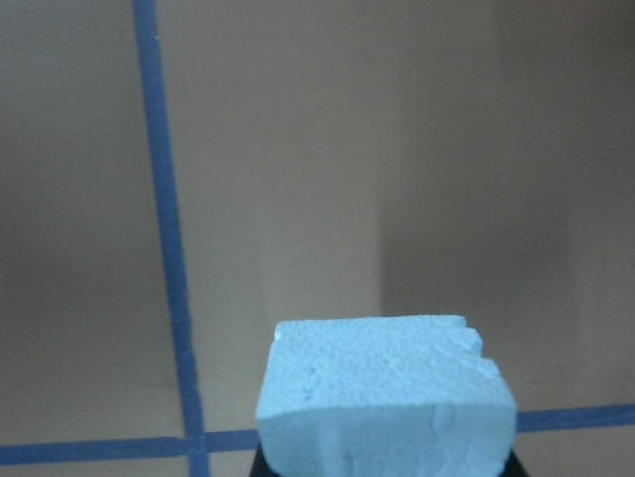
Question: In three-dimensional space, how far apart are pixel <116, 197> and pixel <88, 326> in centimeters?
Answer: 6.2cm.

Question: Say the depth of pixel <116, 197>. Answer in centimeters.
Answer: 26.4cm.

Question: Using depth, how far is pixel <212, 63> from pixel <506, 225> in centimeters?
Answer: 14.9cm.

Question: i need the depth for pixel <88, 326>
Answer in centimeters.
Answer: 26.9cm.

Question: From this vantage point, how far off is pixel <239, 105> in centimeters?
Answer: 25.6cm.

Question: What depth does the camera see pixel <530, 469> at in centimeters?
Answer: 25.4cm.

